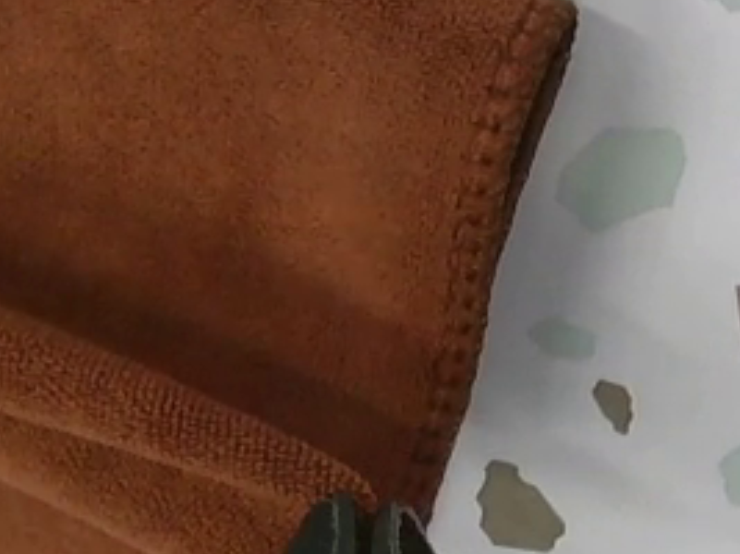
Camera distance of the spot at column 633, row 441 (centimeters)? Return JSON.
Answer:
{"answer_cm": 18.9}
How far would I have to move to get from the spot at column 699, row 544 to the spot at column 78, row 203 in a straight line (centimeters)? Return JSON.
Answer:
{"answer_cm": 12.4}
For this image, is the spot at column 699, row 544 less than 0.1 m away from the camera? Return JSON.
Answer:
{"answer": false}
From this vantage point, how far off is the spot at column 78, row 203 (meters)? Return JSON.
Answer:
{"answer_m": 0.190}
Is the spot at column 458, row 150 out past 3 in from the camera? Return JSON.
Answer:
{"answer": true}
